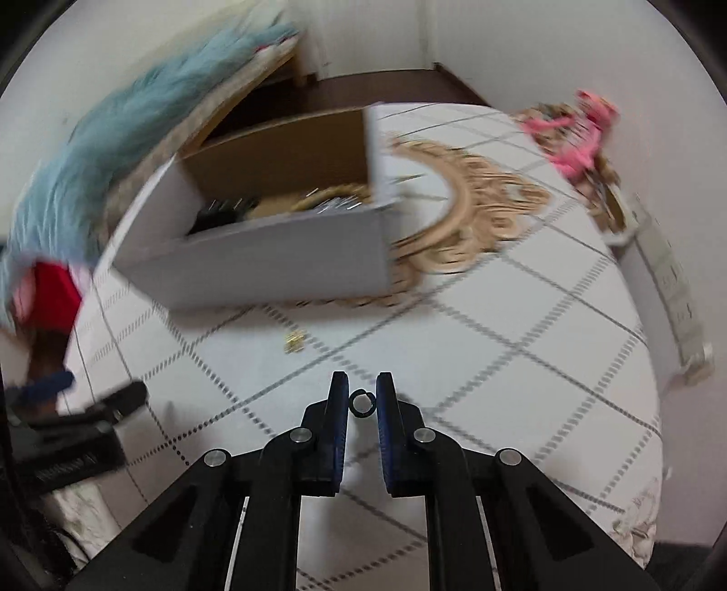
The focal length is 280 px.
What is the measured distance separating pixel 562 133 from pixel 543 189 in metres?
0.62

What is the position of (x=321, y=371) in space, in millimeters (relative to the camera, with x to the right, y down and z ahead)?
(-22, 34, 150)

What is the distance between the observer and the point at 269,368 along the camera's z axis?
15.4 cm

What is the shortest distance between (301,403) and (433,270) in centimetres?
11.1

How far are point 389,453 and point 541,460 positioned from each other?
0.10m

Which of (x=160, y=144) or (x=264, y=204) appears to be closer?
(x=264, y=204)

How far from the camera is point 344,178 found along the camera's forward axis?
0.21m

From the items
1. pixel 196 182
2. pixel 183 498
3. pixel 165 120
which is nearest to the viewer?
pixel 183 498

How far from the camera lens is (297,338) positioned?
0.16 metres

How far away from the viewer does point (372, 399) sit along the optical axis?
0.14 meters

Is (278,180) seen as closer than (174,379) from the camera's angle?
No

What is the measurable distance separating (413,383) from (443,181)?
16.7 centimetres

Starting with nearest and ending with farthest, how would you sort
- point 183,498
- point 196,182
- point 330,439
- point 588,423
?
point 183,498
point 330,439
point 588,423
point 196,182

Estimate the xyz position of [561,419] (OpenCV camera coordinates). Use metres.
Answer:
(0.110, 0.061, 0.116)

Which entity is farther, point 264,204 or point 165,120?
point 165,120

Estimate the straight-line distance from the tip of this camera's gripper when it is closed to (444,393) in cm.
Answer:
4.2

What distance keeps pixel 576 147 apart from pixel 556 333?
63.5cm

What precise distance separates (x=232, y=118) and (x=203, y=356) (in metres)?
2.06

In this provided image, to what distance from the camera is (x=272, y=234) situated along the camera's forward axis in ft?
0.38

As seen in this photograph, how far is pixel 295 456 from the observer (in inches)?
2.62

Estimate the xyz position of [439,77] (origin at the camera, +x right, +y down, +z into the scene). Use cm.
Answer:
(57.1, -168.7, 146.7)

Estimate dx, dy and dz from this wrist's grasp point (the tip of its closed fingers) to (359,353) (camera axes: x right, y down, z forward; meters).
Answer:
(-0.002, -0.012, 0.023)

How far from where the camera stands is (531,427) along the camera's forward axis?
119mm

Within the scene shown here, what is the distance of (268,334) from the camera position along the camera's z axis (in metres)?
0.17

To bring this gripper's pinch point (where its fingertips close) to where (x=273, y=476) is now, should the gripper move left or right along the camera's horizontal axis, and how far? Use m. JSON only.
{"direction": "left", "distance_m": 0.022}

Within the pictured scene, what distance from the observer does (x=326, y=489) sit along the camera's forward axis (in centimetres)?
6.1

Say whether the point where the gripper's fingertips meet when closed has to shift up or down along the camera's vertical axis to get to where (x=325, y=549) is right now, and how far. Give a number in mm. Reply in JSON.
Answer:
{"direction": "down", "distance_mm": 85}
